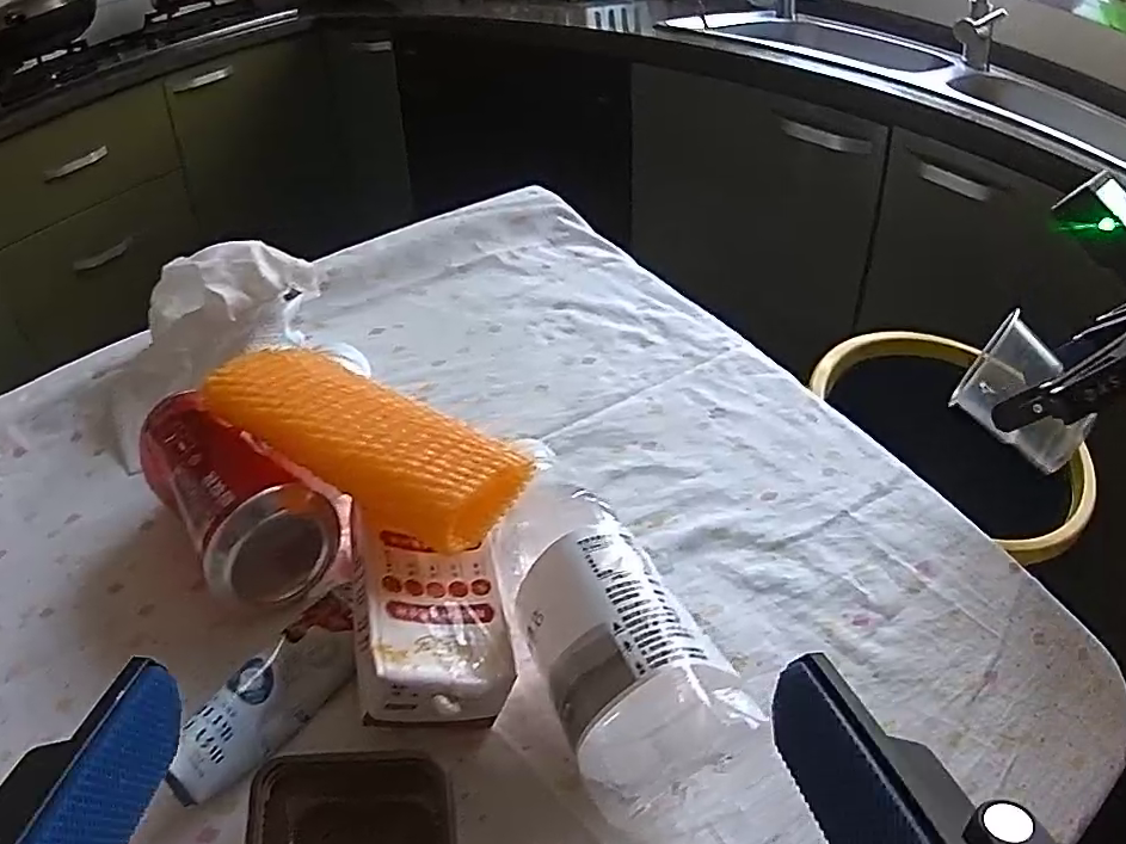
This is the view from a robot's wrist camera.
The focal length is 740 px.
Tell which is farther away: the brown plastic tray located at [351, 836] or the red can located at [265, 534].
The red can
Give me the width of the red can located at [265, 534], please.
0.049 m
